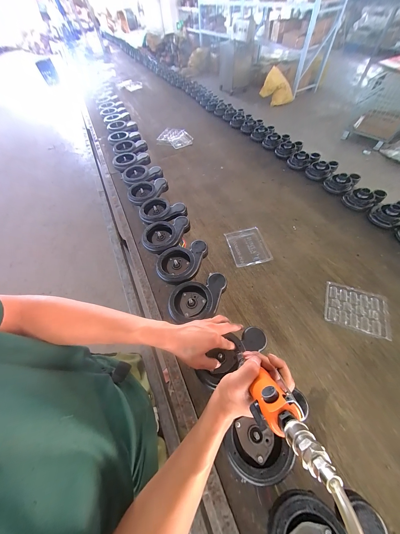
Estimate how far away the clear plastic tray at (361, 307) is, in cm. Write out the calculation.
Endpoints: (324, 303), (390, 321)
Actual size ≈ 22.2 cm
Apparent size = √((390 - 324)² + (321 - 303)²) = 68 px
Focal length ≈ 180 px
Depth = focal length × actual size / apparent size = 180 × 22.2 / 68 = 58.8 cm
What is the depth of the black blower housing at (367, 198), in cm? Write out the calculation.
Endpoints: (341, 197), (386, 196)
Actual size ≈ 20.0 cm
Apparent size = √((386 - 341)² + (197 - 196)²) = 45 px
Depth = focal length × actual size / apparent size = 180 × 20.0 / 45 = 80.0 cm
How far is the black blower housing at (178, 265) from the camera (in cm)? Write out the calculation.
Endpoints: (156, 270), (208, 253)
Actual size ≈ 16.3 cm
Apparent size = √((208 - 156)² + (270 - 253)²) = 55 px
Depth = focal length × actual size / apparent size = 180 × 16.3 / 55 = 53.3 cm
